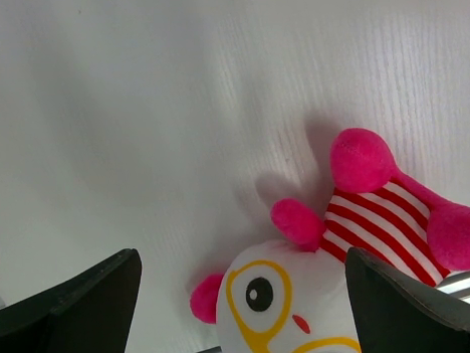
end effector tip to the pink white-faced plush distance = 0.092 meters
